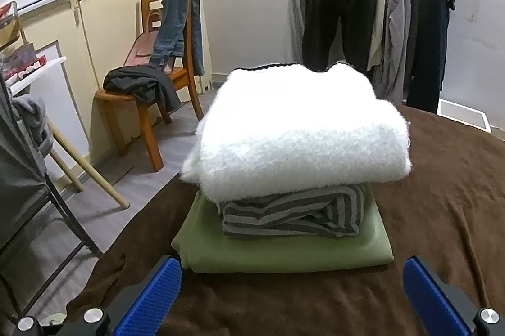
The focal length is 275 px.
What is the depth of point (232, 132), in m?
0.31
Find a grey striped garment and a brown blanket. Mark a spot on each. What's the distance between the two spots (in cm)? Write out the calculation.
Grey striped garment: at (291, 216), depth ≈ 35.0 cm
Brown blanket: at (309, 333), depth ≈ 31.0 cm
Difference in the image plane ≈ 15.0 cm
Depth difference = 35.0 - 31.0 = 4.0 cm
Straight-line distance = √(difference in the image plane² + depth difference²) = √(15.0² + 4.0²) = 15.5 cm
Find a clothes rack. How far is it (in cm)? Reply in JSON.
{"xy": [381, 9], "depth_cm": 83.6}
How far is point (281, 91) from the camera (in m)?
0.38
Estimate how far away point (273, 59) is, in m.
1.63
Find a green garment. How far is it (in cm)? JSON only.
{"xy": [286, 254], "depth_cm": 34.8}
